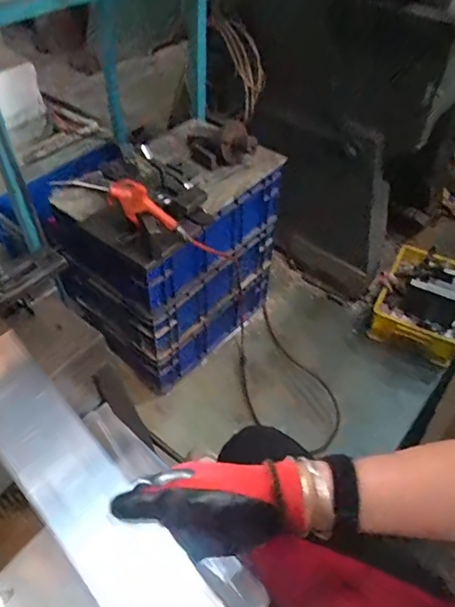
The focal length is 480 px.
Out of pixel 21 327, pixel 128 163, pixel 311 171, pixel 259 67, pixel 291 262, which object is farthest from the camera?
pixel 291 262

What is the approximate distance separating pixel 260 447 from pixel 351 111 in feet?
2.809

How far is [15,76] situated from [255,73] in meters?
0.941

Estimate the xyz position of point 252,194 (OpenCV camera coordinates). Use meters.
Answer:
(0.058, -0.256, 1.128)

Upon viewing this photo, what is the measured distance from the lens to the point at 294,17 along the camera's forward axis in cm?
116.9

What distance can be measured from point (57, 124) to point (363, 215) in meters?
1.318

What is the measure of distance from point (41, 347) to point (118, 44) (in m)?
1.854

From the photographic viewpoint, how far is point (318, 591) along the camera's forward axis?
51.6 cm

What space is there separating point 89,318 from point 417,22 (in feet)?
3.156

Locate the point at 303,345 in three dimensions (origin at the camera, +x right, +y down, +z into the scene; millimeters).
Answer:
(234, 128, 1480)

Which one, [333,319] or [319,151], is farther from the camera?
[333,319]

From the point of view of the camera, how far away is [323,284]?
1.586m

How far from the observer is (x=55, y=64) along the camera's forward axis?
2004 millimetres

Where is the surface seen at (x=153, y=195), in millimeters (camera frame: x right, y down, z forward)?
(-146, -213, 949)

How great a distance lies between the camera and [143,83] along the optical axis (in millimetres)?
2170

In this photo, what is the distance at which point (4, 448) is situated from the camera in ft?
1.252

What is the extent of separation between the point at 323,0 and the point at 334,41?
3.49 inches

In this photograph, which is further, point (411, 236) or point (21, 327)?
point (411, 236)

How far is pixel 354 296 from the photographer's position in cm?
154.9

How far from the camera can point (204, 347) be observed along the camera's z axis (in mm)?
1415

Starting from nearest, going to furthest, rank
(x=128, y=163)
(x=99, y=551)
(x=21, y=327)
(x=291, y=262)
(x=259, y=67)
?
(x=99, y=551)
(x=21, y=327)
(x=128, y=163)
(x=259, y=67)
(x=291, y=262)

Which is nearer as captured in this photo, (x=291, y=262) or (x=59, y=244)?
(x=59, y=244)

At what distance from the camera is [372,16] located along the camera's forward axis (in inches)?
35.73
